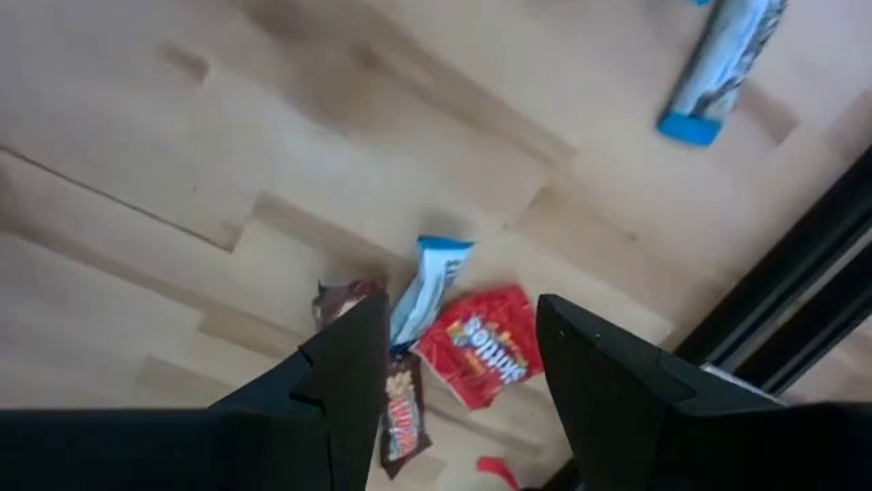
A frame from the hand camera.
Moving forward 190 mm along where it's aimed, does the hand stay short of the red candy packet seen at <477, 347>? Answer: No.
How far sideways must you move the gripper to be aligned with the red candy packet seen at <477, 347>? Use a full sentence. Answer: Taken left-right from the claw, the red candy packet seen at <477, 347> is located 16 mm right.
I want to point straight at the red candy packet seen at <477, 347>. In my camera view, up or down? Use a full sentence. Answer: In this camera frame, the fingers aim at the red candy packet seen at <477, 347> once they move down.
